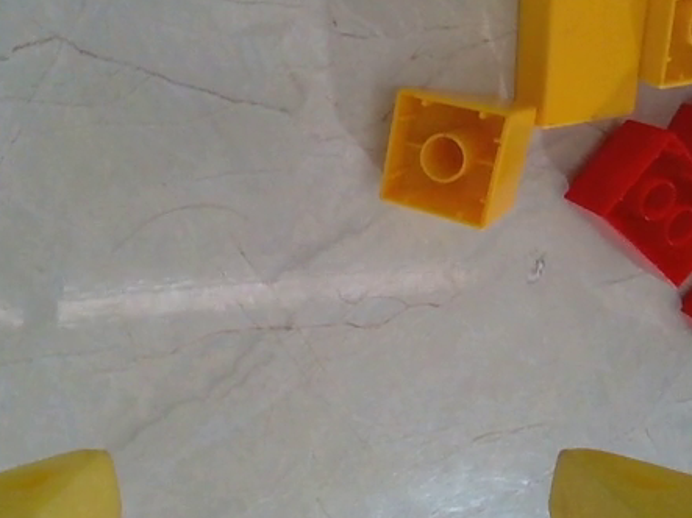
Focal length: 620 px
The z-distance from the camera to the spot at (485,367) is 22.7 cm.
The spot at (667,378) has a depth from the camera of 26.3 cm.
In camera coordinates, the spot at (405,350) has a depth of 21.1 cm.
